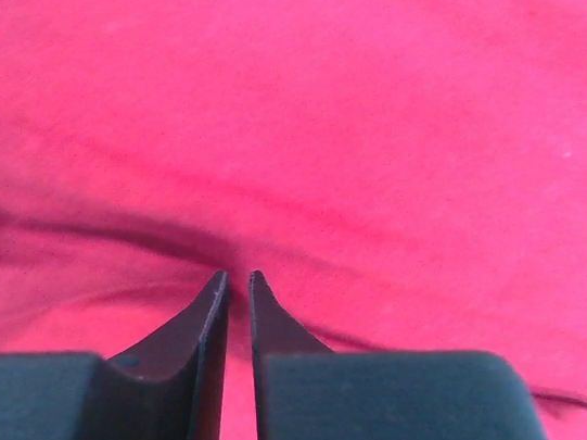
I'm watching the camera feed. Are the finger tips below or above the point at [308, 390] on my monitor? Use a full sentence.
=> The finger tips appear above the point at [308, 390] in the picture.
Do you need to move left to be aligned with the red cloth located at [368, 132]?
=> No.
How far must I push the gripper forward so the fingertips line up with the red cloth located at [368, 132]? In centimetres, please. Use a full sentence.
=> Projected onto the approach axis, the distance from the fingertips to the red cloth located at [368, 132] comes to 4.2 cm.
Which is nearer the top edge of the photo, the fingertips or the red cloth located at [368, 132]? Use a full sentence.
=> The red cloth located at [368, 132] is closer to the top edge than the fingertips.
